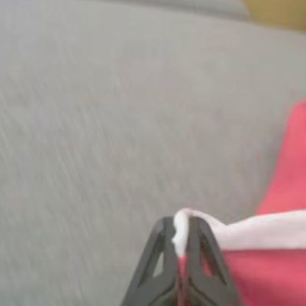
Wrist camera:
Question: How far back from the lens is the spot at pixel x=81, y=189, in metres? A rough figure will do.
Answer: 0.16 m

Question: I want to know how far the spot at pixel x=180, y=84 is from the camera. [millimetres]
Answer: 261 mm

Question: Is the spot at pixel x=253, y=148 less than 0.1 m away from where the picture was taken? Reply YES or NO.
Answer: NO

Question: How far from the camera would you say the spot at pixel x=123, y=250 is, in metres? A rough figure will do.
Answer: 0.14 m

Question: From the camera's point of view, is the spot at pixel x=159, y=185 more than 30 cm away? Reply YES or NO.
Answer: NO

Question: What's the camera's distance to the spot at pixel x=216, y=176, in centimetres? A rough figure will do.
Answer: 19 cm

